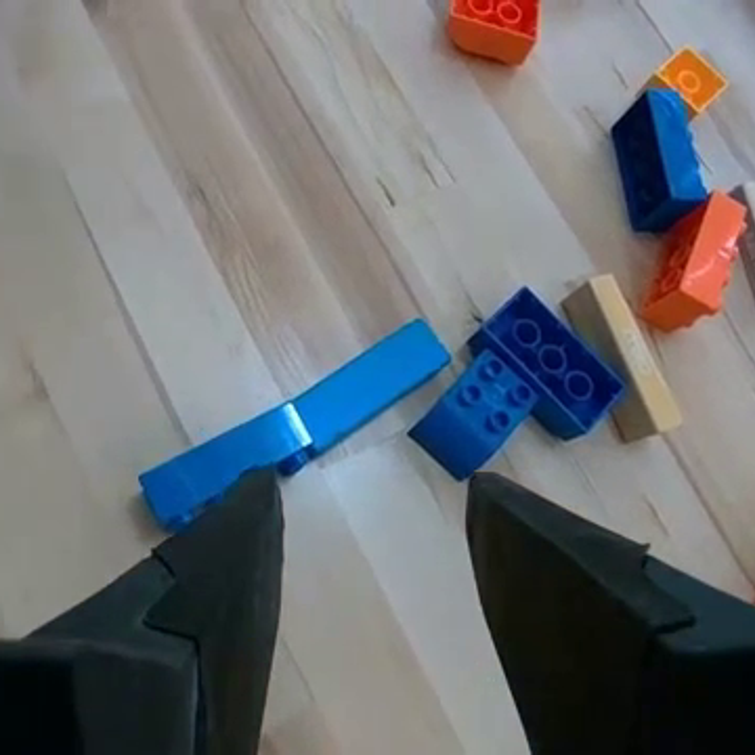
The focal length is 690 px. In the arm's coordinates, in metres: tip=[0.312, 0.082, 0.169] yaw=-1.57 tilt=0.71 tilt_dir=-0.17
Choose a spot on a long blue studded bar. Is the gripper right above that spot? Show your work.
Long blue studded bar: pixel (296, 426)
Going straight down, the gripper lands at: (277, 570)
Offset right in the picture ~ 0.004 m
Offset up in the picture ~ 0.055 m
Picture right, in the arm's axes = (cos(yaw), sin(yaw)) = (cos(-1.57), sin(-1.57)) = (0.001, -1.000)
Picture up, in the arm's axes = (-sin(yaw), cos(yaw)) = (1.000, 0.001)
Move = offset right * picture right + offset up * picture up = 0.004 * (0.001, -1.000) + 0.055 * (1.000, 0.001) = (0.055, -0.004) m
Goal = tip + move = (0.312, 0.082) + (0.055, -0.004) = (0.367, 0.078) m
Distance to move = sqrt(0.055**2 + (-0.004)**2) = 0.055 m
Lined up (within 0.02 m)? 0.055 >= 0.02, so no
